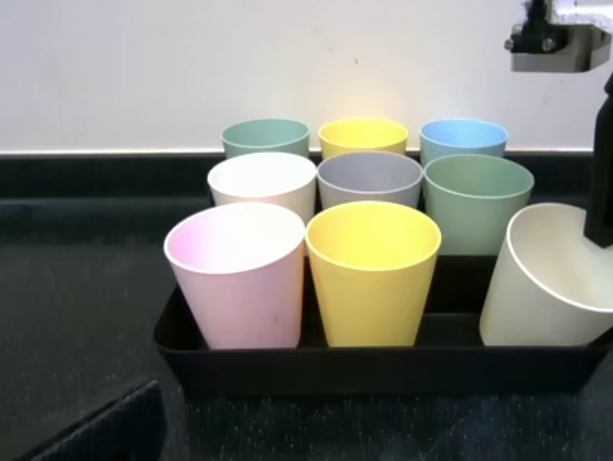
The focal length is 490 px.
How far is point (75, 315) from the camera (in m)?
0.346
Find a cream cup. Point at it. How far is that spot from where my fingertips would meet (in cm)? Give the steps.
Where the fingertips would meet: pixel (370, 447), depth ≈ 9.6 cm
Cream cup: pixel (544, 298), depth ≈ 24.4 cm
Forward = object depth - fingertip depth = 24.4 - 9.6 = 14.8 cm
Right of the fingertips ≈ 8.9 cm
Down from the fingertips ≈ -2.0 cm
Distance = sqrt(forward^2 + right^2 + down^2) = sqrt(14.8^2 + 8.9^2 + (-2.0)^2) = 17.4 cm
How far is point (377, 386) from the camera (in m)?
0.278
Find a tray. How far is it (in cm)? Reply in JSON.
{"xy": [352, 364], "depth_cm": 26.6}
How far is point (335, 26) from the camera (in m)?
0.426
